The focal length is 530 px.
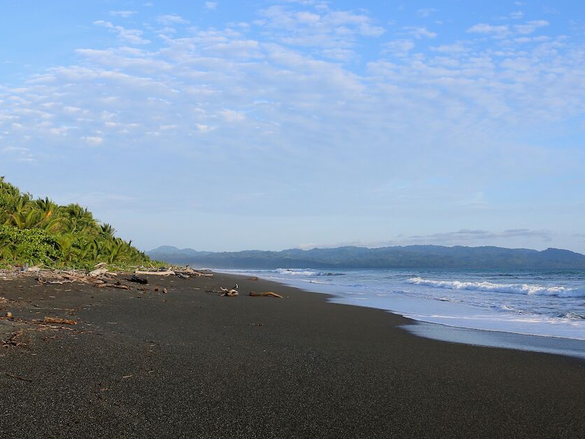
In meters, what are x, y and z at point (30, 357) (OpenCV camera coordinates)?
(-2.56, 1.39, 5.50)

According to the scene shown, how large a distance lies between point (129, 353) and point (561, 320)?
11522 mm

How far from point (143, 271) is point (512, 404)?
913 inches

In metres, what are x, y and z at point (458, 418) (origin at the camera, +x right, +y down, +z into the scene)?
(1.41, 1.69, 4.20)

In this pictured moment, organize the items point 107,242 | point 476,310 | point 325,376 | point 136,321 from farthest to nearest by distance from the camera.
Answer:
point 107,242, point 476,310, point 136,321, point 325,376

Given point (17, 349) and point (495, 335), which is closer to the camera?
point (17, 349)

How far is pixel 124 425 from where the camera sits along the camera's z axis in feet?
12.6

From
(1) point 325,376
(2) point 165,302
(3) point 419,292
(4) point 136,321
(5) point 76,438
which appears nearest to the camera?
(5) point 76,438

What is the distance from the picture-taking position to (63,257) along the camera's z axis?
22706mm

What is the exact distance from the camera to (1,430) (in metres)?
3.60

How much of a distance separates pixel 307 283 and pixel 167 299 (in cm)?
2050

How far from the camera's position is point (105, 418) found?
3.94m

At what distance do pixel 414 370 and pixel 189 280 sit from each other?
19.8 m

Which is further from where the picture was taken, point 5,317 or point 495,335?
point 495,335

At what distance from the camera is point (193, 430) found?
12.4 feet

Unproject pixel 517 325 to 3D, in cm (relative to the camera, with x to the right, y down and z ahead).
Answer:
(541, 256, 1194)

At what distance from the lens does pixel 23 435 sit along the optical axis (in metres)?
3.53

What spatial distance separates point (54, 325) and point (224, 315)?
3.88m

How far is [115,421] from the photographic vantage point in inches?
153

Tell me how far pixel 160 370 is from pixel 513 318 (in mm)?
11068

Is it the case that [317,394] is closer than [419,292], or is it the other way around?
[317,394]

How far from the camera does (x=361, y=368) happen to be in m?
6.11

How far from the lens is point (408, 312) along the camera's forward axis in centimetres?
1517
